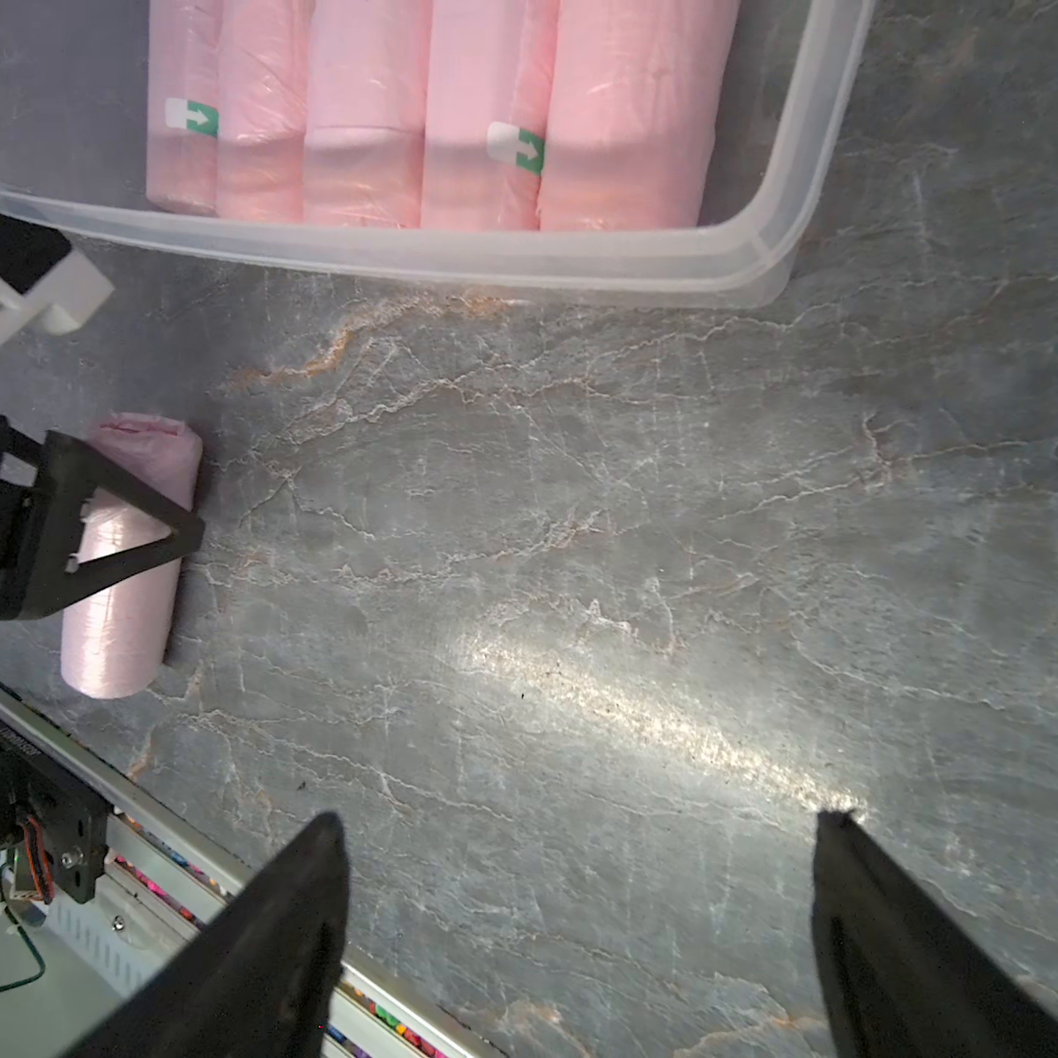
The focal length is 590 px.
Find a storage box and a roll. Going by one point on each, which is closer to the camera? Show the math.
Storage box: at (43, 60), depth: about 33.7 cm
Roll: at (643, 53), depth: about 15.4 cm
Comparison: 15.4 < 33.7
Closer: roll
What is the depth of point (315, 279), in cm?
26.9
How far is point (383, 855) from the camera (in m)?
0.282
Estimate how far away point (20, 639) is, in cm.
40.2
